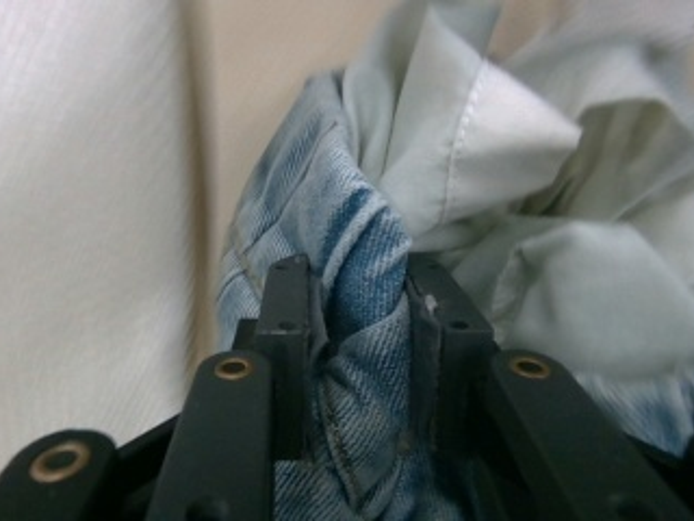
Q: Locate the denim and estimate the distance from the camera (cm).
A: x=352, y=233, 8.9 cm
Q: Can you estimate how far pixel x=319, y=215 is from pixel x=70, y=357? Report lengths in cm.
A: 13.2
